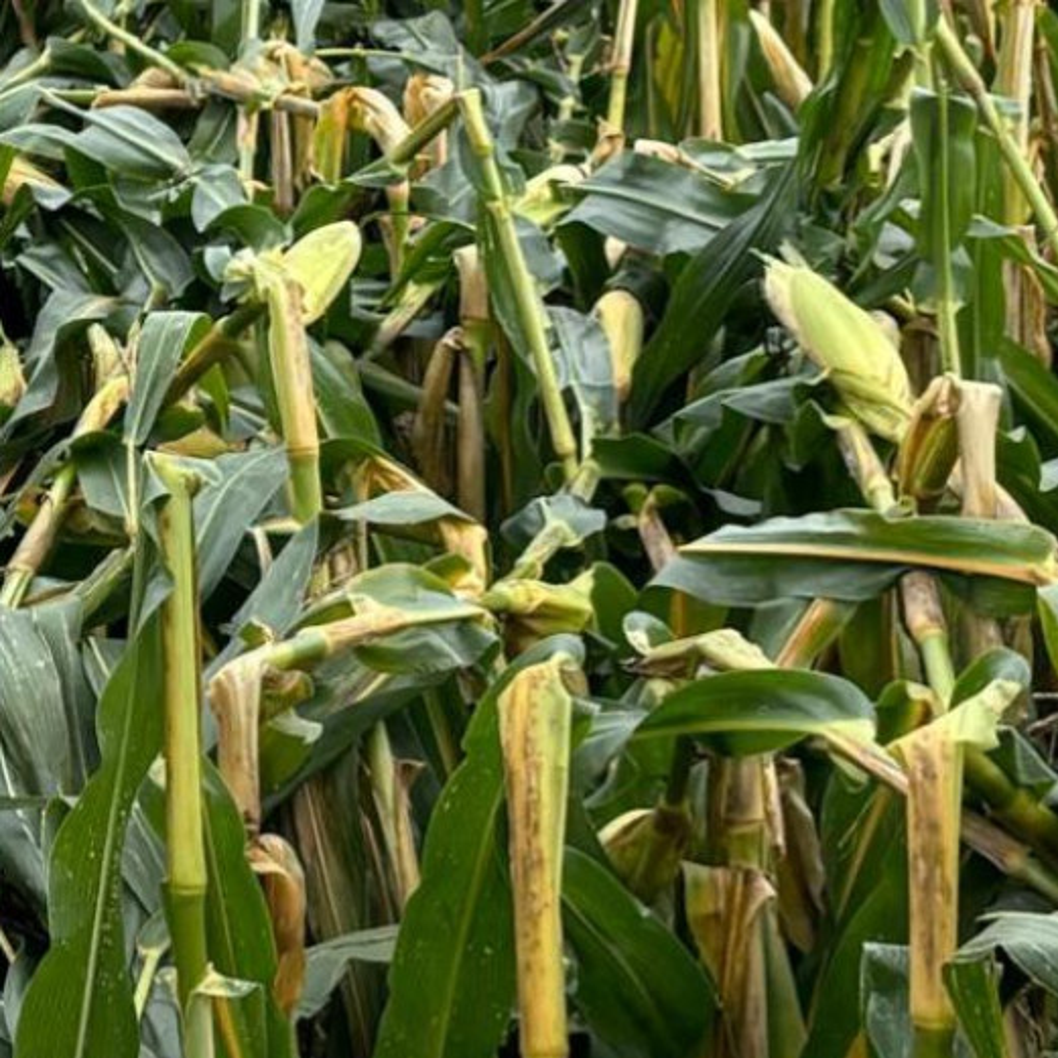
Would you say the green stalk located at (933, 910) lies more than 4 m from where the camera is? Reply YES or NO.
NO.

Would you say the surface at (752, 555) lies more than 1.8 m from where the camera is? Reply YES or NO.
YES.

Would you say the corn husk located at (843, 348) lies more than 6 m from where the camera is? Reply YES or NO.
NO.

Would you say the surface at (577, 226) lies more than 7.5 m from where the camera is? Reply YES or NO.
NO.

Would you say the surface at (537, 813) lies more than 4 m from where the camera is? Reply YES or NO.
NO.

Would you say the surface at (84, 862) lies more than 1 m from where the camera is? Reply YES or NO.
YES.

